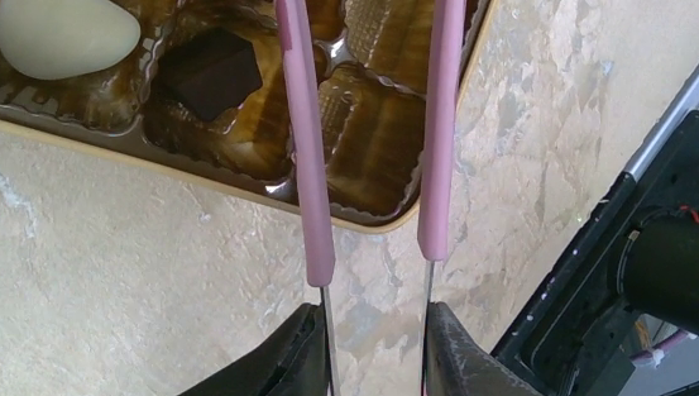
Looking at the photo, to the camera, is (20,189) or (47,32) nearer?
(47,32)

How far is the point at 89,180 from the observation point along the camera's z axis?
190 mm

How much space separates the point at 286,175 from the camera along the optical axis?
16.4 cm

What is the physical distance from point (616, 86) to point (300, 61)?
24.9cm

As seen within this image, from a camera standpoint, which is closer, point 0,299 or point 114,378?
point 0,299

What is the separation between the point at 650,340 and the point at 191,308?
1.055 feet

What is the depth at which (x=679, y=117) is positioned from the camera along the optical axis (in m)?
0.33

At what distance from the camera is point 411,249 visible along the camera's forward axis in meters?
0.26

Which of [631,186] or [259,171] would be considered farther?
[631,186]

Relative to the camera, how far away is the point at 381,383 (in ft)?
0.88

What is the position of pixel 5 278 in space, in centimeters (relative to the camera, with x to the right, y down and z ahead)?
(-11.0, 2.6, 18.5)

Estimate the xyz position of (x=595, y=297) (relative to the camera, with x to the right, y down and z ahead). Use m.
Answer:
(0.151, 0.061, 0.315)

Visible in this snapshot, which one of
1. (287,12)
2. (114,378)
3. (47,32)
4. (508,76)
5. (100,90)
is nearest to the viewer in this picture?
(287,12)

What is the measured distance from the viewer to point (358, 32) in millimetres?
170

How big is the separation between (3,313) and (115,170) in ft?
0.19

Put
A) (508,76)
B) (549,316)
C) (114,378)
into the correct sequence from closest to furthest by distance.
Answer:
(114,378) < (508,76) < (549,316)

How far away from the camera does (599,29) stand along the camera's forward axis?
28.4 cm

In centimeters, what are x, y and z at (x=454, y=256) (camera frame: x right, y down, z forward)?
(5.4, 2.9, 27.0)

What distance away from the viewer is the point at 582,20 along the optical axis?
276 mm

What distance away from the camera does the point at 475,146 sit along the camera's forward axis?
0.858 feet

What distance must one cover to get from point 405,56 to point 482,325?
166 mm

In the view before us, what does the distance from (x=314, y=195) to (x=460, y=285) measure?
0.579 ft

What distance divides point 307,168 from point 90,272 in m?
0.12
